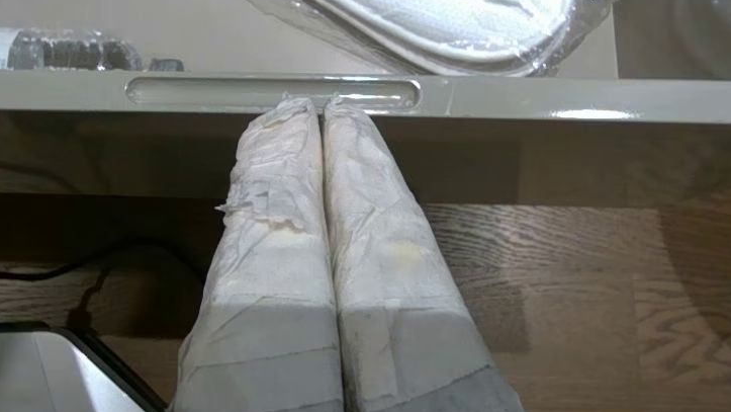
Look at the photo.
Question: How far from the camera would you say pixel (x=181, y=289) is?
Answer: 0.821 meters

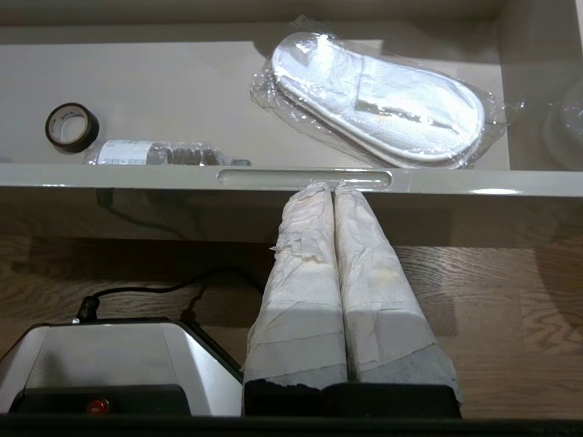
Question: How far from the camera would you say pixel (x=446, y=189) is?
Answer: 0.257 meters

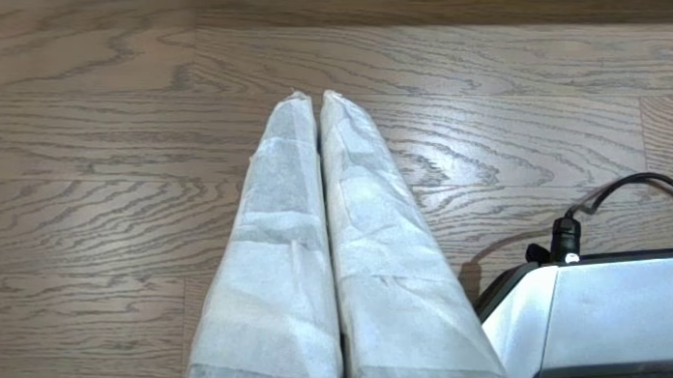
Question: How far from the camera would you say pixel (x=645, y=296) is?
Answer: 0.612 meters

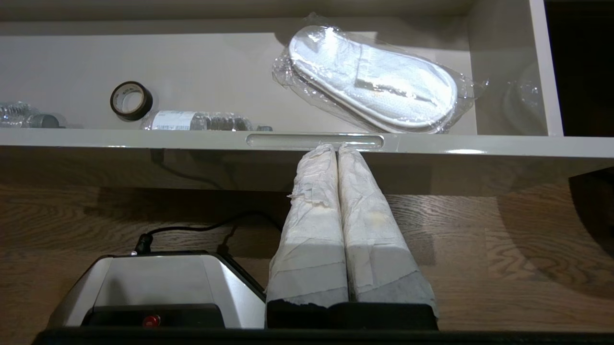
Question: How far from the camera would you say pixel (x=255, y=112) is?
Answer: 0.501 meters

